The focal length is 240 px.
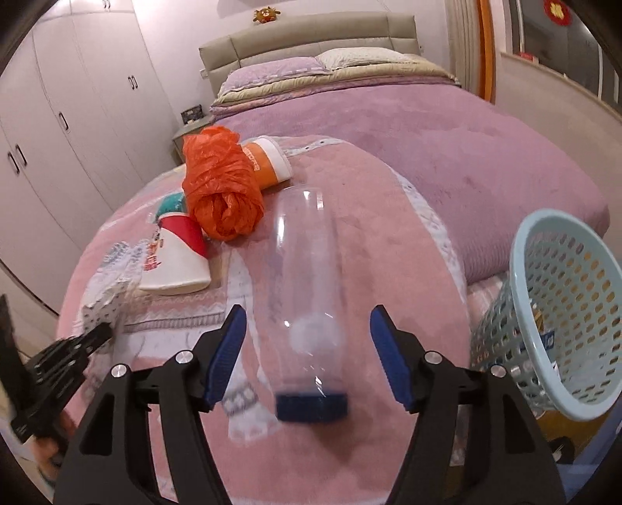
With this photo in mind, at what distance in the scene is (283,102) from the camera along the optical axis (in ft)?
4.00

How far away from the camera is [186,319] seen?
190mm

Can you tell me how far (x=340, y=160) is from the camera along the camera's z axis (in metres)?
0.28

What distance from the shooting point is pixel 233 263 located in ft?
0.71

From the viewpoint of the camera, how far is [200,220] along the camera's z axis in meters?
0.20

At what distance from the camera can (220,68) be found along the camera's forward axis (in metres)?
1.46

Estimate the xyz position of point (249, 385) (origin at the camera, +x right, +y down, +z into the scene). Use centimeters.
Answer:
(-4.3, 9.4, 14.7)

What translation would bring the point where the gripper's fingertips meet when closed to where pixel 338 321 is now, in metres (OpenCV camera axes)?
(0.018, 0.012, 0.035)

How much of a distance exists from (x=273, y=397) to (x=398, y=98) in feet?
4.32

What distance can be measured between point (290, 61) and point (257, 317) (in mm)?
1724

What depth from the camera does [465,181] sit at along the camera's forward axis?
50.4 cm

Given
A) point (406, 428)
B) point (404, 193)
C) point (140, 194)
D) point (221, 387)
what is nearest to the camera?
point (221, 387)

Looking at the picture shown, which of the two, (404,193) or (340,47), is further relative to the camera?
(340,47)

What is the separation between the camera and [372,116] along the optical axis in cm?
84.6

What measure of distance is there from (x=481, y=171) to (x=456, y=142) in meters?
0.18

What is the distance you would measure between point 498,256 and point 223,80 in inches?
84.75

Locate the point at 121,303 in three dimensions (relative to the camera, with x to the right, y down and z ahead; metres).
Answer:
(-0.214, 0.058, 0.204)

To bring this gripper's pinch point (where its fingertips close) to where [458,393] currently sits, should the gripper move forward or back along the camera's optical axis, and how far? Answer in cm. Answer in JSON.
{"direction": "back", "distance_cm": 7.5}

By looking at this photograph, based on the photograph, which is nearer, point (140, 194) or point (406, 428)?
point (406, 428)

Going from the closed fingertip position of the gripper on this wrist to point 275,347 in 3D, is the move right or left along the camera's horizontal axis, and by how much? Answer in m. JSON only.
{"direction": "left", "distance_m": 0.026}

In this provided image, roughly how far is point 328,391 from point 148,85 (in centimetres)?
244.1

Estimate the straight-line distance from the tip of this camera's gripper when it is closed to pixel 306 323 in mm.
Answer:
41

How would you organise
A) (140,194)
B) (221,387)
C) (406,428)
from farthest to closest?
(140,194), (406,428), (221,387)

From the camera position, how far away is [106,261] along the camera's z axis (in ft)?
0.90

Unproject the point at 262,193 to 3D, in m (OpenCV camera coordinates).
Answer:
(-0.055, -0.068, 0.269)

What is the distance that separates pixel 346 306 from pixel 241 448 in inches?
5.14

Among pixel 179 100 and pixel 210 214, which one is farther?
pixel 179 100
